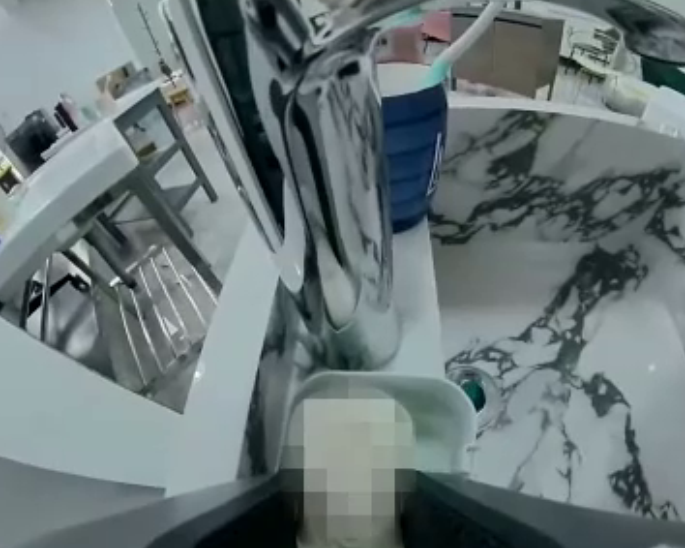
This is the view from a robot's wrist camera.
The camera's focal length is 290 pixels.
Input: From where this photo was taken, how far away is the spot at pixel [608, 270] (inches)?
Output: 11.4 in
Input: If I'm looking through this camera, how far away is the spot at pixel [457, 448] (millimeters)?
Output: 95 mm
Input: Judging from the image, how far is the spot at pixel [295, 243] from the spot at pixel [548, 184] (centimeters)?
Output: 30.8 cm
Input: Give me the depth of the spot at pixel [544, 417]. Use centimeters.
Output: 20.7 cm
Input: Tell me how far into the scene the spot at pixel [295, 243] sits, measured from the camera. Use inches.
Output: 3.5 in
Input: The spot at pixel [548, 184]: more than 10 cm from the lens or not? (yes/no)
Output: Yes
